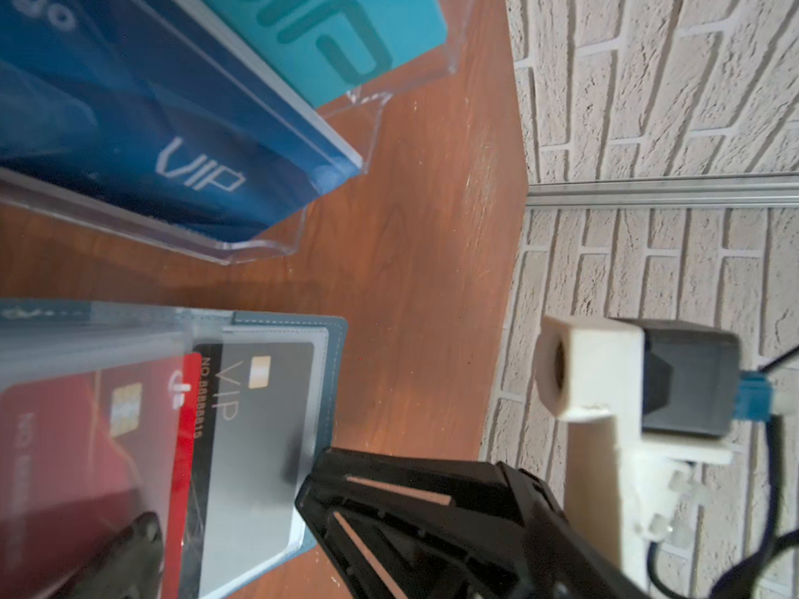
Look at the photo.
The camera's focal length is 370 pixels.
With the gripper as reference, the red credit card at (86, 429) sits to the left.
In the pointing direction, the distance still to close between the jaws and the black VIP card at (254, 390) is 4.6 centimetres.
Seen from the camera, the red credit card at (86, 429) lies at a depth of 8.0 centimetres.
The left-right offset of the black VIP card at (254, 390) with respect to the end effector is 3.1 centimetres to the left.
